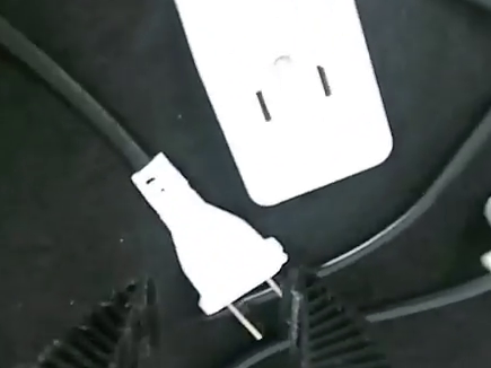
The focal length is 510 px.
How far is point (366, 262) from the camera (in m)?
0.14
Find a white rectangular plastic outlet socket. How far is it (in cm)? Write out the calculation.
Position in the image: (281, 73)
Opposite edges: (205, 89), (363, 38)
Apparent size = sqrt((363 - 205)**2 + (89 - 38)**2) = 166 px
True size ~ 3.3 cm
Depth = focal length * true size / apparent size = 510 * 3.3 / 166 = 10.1 cm
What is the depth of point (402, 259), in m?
0.14
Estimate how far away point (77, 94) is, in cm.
12.0
